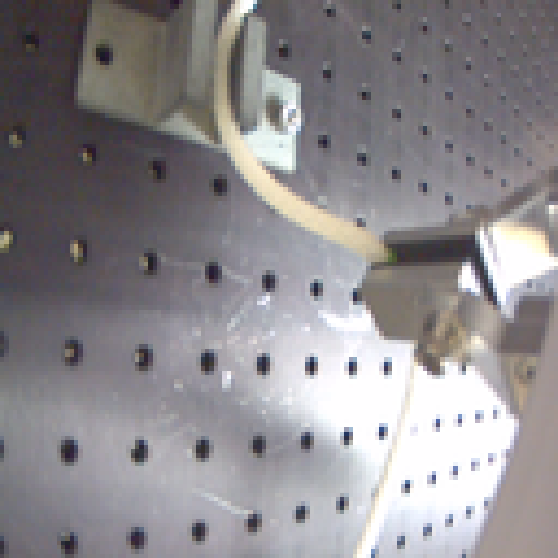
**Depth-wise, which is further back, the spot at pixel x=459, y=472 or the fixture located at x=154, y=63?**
spot at pixel x=459, y=472

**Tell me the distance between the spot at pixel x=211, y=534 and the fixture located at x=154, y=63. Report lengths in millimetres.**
131

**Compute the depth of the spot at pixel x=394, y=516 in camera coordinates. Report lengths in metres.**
0.228

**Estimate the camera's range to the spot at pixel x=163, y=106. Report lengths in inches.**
5.5

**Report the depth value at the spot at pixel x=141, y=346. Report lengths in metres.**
0.152

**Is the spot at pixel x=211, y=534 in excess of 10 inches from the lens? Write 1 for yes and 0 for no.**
0

